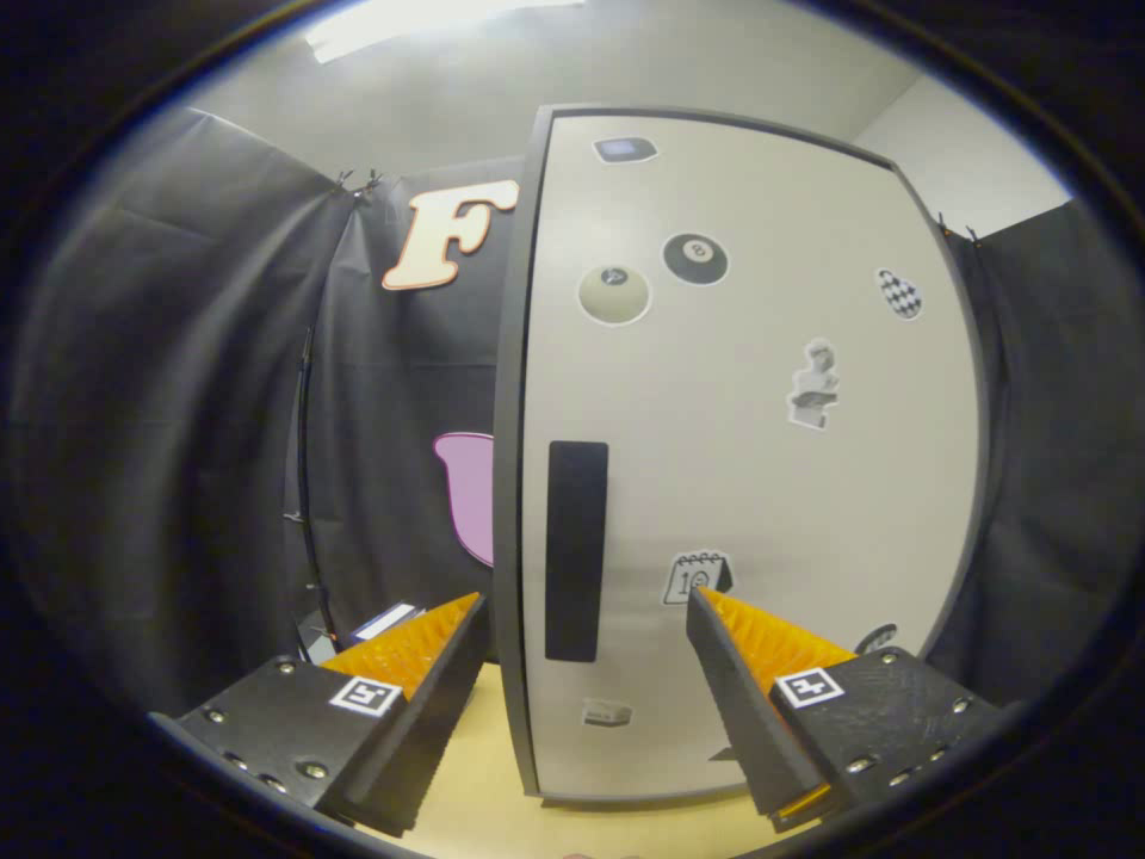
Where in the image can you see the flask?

Not visible.

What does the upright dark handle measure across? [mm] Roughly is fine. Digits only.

33

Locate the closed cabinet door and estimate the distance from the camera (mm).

(749, 476), 209mm

